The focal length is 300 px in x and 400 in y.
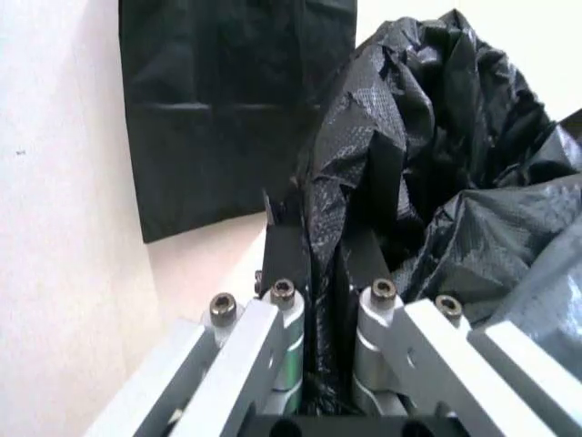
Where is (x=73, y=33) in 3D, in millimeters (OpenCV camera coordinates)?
(-223, -146, 299)

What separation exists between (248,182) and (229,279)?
130 mm

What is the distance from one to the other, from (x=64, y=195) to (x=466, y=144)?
0.398m

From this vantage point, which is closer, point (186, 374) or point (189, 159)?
point (186, 374)

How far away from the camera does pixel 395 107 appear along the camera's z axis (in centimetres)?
12.3

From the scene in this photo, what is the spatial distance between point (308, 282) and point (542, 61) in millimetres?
854

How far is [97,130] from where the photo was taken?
333mm

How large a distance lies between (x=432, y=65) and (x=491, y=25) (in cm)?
57.3

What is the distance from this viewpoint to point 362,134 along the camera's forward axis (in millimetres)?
115

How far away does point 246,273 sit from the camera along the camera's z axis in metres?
0.480

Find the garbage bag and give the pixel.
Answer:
(427, 181)

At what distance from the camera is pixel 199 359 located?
0.077 metres

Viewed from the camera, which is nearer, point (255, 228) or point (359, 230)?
point (359, 230)

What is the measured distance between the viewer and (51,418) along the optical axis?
1.326 ft

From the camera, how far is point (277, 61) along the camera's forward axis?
0.380 meters

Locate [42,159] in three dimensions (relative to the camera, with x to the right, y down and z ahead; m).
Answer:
(-0.270, -0.051, 0.318)

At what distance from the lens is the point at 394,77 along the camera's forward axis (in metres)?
0.136
